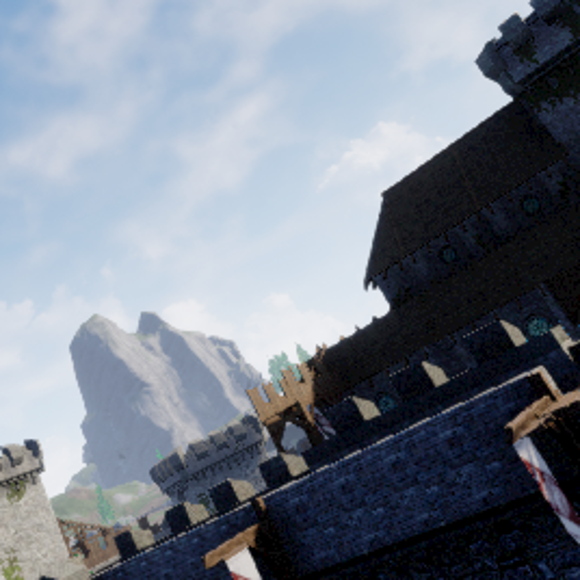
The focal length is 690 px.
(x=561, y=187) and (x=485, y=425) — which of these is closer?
(x=485, y=425)

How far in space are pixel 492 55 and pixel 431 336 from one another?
59.7 ft

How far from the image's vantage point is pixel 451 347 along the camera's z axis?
46.5m

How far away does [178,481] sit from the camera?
254 feet

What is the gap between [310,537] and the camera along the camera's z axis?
22.9m

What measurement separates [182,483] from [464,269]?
4378 cm

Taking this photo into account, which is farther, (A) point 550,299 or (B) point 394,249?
(B) point 394,249

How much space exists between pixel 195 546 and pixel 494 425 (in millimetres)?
11765

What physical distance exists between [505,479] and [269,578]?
874 centimetres

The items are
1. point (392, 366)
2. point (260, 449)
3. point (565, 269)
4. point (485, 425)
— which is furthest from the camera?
point (260, 449)

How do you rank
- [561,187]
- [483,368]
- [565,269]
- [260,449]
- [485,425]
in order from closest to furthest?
[485,425] → [483,368] → [565,269] → [561,187] → [260,449]

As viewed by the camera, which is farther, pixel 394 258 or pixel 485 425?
pixel 394 258

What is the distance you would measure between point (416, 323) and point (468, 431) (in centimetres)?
2810

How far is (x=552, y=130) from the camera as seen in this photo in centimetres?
4509

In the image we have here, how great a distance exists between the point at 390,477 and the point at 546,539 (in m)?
4.07

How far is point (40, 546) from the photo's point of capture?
206 feet

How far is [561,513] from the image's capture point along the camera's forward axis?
16.5m

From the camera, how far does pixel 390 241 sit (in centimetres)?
5150

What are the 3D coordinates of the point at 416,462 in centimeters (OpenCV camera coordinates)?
(334, 472, 2092)

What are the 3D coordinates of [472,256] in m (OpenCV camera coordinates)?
(11.56, -2.49, 48.25)

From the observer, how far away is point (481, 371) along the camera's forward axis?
2347 cm

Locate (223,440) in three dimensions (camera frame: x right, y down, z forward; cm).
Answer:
(-785, 1632, 7837)

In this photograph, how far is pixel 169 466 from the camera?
77.7 meters
